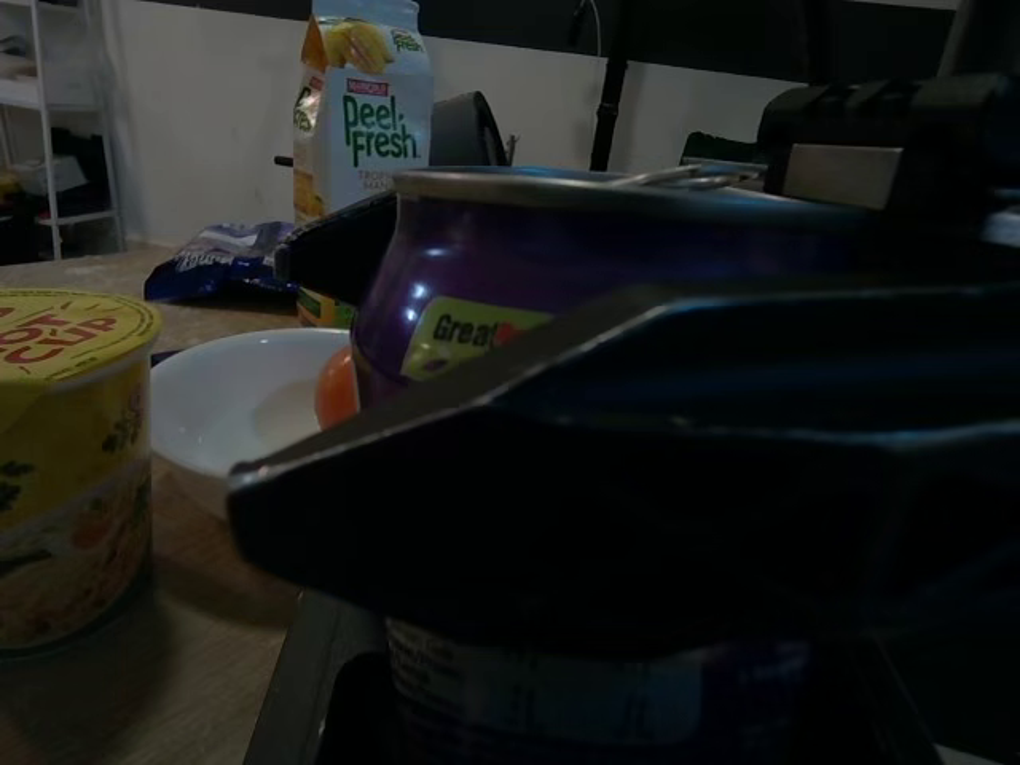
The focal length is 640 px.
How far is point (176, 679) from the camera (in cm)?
21.8
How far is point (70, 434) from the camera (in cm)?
19.2
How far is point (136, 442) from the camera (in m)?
0.221
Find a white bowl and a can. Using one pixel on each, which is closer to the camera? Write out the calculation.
White bowl: at (235, 397), depth ~ 33.7 cm
Can: at (75, 485), depth ~ 20.0 cm
Depths: 20.0 < 33.7
Closer to the camera: can
